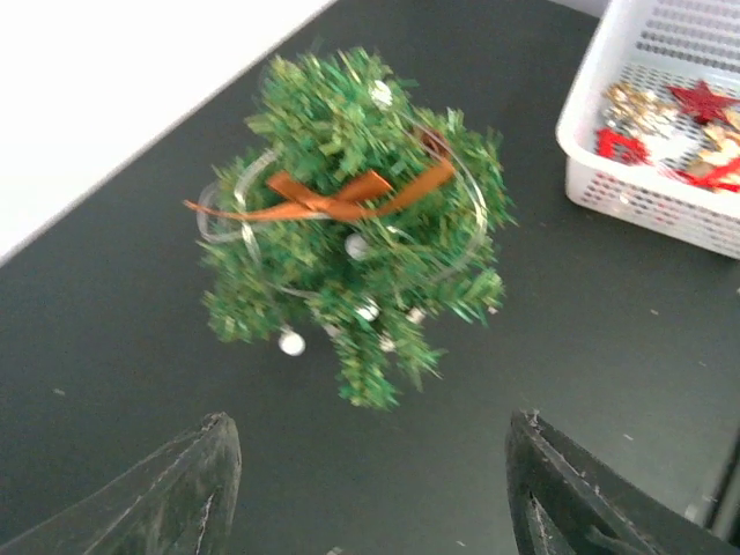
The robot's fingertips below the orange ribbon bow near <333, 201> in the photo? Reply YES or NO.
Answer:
YES.
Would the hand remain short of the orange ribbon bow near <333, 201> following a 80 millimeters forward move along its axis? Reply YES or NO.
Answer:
YES
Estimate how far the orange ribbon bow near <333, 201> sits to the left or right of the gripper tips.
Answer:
Just about 23 millimeters to the left.
